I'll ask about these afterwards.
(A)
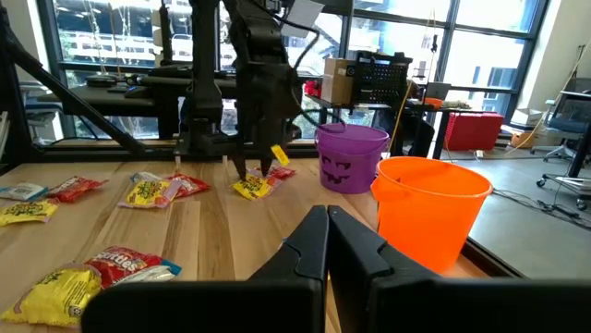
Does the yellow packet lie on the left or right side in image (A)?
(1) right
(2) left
2
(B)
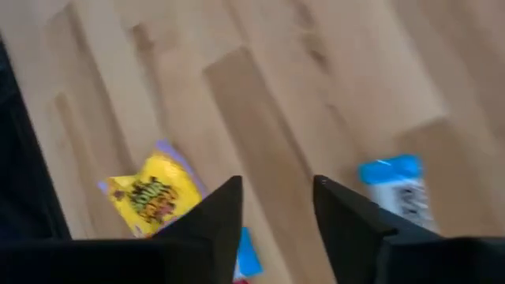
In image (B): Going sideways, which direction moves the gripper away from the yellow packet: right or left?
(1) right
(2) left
1
